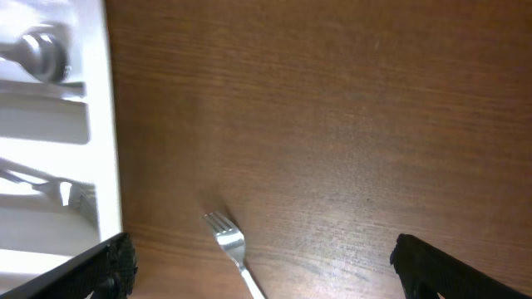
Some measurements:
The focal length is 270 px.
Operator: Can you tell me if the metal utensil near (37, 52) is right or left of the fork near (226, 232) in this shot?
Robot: left
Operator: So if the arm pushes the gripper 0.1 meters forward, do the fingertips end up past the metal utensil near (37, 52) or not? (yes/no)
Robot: no
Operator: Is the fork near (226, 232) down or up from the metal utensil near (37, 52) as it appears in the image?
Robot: down
